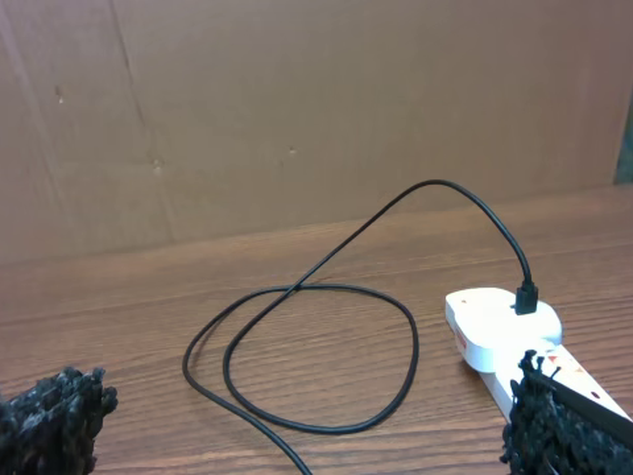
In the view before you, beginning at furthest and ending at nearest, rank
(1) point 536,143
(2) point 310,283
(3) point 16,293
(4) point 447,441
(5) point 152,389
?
(1) point 536,143
(3) point 16,293
(2) point 310,283
(5) point 152,389
(4) point 447,441

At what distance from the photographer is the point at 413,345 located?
0.37m

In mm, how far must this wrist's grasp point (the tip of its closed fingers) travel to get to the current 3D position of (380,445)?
227

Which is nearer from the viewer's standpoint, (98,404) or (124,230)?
(98,404)

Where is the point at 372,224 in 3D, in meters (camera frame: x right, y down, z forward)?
(0.080, -0.018, 0.611)

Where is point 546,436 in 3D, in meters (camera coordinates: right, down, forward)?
(0.045, 0.039, 0.083)

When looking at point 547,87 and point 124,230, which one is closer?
point 547,87

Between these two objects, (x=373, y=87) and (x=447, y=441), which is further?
(x=373, y=87)

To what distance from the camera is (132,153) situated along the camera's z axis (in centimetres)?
58.6

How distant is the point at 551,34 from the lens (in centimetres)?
55.1

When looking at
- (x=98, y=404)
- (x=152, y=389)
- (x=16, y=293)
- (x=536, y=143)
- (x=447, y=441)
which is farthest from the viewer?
(x=536, y=143)

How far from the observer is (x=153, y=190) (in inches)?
23.97

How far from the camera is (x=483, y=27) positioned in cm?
54.3

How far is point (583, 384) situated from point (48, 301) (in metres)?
0.56

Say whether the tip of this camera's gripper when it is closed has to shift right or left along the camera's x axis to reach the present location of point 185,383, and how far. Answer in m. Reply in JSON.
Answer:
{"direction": "left", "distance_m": 0.111}

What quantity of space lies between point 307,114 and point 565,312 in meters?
0.38

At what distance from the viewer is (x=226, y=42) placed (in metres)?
0.54

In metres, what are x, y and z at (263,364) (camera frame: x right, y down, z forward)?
(-0.047, 0.112, 0.376)

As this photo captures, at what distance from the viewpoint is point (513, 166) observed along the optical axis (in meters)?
0.63

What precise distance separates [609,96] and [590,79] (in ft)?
0.14

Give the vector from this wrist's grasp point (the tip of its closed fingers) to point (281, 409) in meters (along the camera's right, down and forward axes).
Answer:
(-0.025, 0.098, 0.234)

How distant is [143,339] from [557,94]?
23.89 inches

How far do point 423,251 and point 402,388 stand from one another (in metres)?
0.23

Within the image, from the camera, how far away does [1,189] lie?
593 millimetres

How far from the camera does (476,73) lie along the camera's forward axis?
1.862ft

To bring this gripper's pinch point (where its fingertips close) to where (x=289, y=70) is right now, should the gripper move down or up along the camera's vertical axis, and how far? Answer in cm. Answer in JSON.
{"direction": "up", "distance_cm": 25.1}

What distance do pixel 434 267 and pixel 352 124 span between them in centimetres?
22.8
